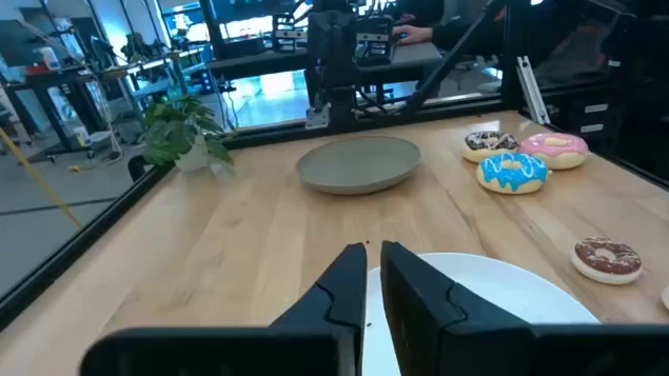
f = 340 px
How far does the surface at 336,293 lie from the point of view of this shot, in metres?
0.070 m from the camera.

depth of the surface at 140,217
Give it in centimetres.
It's about 49.9 cm away.

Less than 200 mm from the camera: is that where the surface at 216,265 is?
Nope

